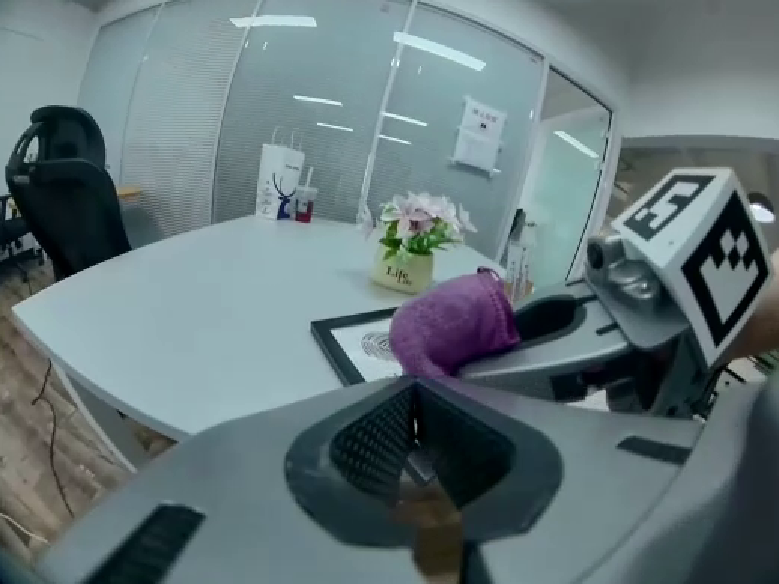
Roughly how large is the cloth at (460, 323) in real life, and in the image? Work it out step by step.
Actual size: about 7.7 cm
Edge pixels: (394, 355), (508, 300)
Size in the image = sqrt((508 - 394)^2 + (355 - 300)^2) = 127 px
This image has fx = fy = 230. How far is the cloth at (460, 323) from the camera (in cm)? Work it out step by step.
Depth = focal length * actual size / size in the image = 230 * 7.7 / 127 = 13.9 cm
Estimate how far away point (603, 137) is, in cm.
167.3
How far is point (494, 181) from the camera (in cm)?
158.7
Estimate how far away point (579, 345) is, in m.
0.10
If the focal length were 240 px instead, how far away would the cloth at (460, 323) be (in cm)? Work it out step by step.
Depth = focal length * actual size / size in the image = 240 * 7.7 / 127 = 14.6 cm
